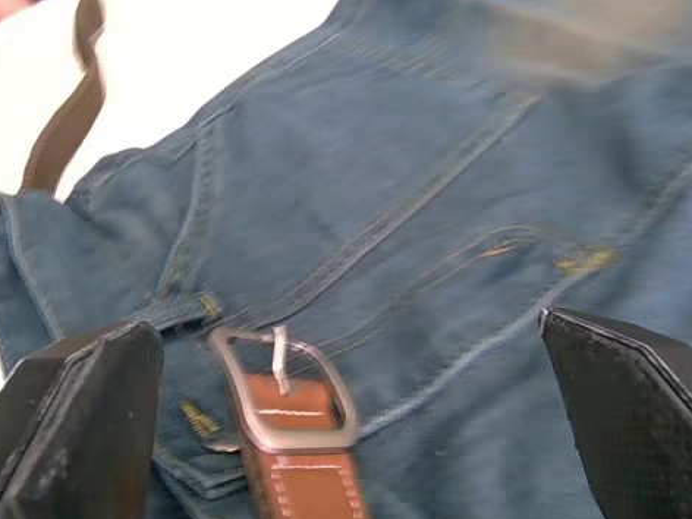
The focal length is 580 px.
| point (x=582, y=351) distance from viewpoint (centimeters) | 9.0 |
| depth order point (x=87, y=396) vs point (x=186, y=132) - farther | point (x=186, y=132) |
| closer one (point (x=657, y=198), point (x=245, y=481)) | point (x=245, y=481) |
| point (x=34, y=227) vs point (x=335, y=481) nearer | point (x=335, y=481) |
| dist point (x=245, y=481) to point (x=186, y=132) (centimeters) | 22.3 |
